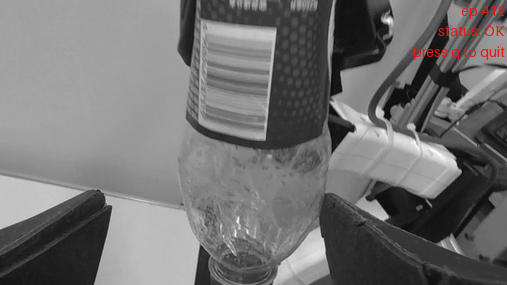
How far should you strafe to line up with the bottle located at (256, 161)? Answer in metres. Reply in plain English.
For the fingers to line up with the bottle located at (256, 161), the hand should shift 0.016 metres to the right.
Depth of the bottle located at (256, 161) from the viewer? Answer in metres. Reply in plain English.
The bottle located at (256, 161) is at a depth of 0.120 metres.
